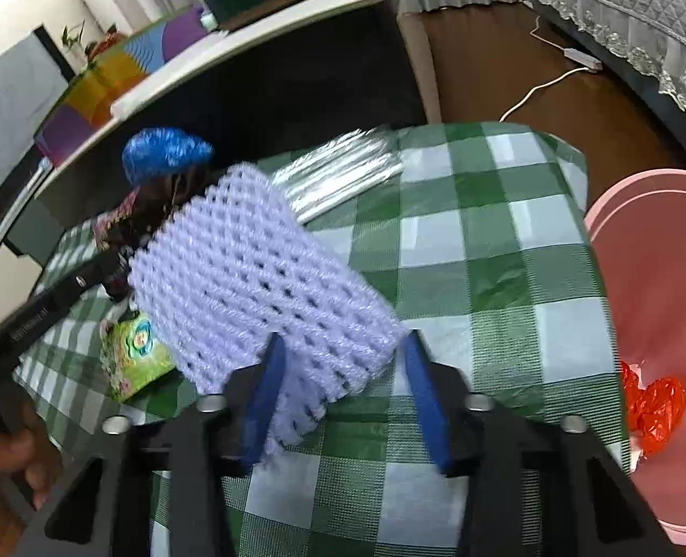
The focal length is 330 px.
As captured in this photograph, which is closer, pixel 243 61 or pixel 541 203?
pixel 541 203

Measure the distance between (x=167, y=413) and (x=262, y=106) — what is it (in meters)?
0.211

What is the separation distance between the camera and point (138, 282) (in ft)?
0.536

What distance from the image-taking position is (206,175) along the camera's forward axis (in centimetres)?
22.3

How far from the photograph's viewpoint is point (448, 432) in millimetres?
69

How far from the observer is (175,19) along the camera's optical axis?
0.307 meters

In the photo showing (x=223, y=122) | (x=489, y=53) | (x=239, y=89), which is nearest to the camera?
(x=239, y=89)

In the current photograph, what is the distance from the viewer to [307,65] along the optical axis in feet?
0.595

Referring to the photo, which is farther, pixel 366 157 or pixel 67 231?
pixel 67 231

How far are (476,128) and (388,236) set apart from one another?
0.103 m

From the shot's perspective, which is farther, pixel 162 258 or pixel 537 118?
pixel 537 118

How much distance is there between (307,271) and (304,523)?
0.352ft

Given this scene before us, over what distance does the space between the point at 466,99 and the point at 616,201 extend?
75.3 cm

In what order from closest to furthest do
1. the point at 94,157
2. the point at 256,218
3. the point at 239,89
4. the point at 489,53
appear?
the point at 256,218
the point at 239,89
the point at 94,157
the point at 489,53

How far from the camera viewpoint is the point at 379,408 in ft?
0.398

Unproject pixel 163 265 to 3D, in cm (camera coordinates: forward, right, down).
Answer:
(16.3, -9.8, -0.6)

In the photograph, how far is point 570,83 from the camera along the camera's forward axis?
0.653 m

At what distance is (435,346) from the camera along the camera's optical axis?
126mm

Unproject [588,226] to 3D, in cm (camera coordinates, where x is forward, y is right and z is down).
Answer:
(15.8, 14.8, -2.9)

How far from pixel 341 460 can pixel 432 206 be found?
129 mm

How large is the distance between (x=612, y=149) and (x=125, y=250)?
82.1cm

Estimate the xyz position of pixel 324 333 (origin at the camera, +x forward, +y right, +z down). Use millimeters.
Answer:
(128, -7, 22)

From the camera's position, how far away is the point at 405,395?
121mm
